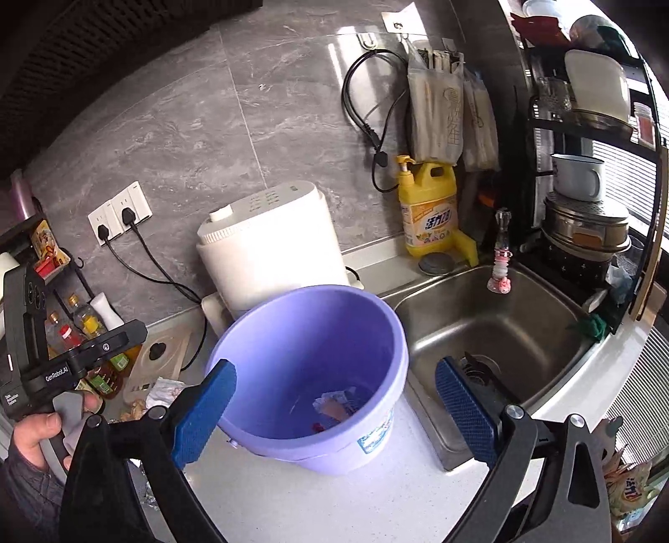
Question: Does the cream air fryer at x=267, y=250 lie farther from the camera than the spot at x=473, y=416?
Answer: yes

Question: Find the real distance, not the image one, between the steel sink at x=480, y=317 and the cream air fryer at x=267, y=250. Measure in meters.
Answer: 0.534

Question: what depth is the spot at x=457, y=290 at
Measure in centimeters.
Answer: 54.1

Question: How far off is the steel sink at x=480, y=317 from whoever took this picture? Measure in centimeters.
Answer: 57.2

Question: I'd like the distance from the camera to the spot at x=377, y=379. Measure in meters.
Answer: 0.297

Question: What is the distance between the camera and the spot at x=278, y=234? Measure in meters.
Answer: 0.313

